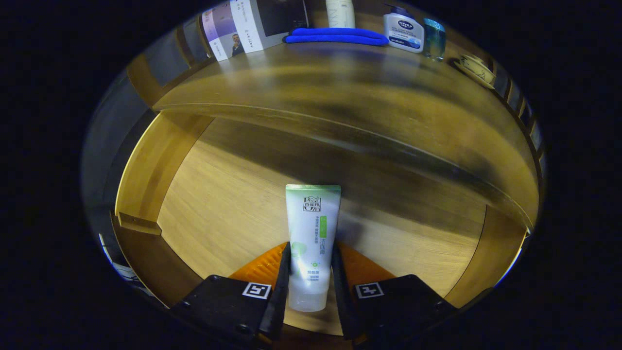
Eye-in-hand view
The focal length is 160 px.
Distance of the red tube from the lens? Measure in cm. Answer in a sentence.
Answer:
This image doesn't seem to have a red tube in it.
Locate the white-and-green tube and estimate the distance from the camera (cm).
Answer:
312,233, 10.9 centimeters
